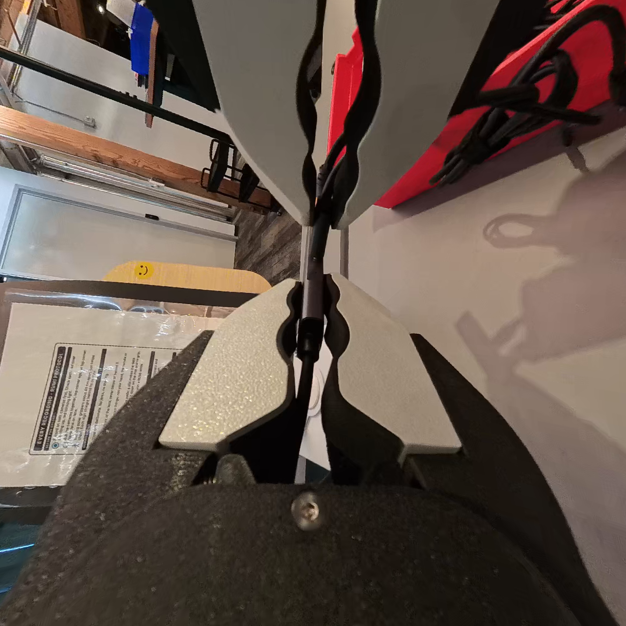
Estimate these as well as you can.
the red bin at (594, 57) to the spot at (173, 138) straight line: 5667 millimetres
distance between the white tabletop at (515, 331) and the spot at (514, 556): 259 millimetres
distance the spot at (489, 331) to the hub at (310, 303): 239 millimetres
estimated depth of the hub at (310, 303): 108 millimetres
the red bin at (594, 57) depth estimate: 181 millimetres
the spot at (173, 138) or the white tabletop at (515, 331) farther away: The spot at (173, 138)
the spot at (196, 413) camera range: 70 millimetres
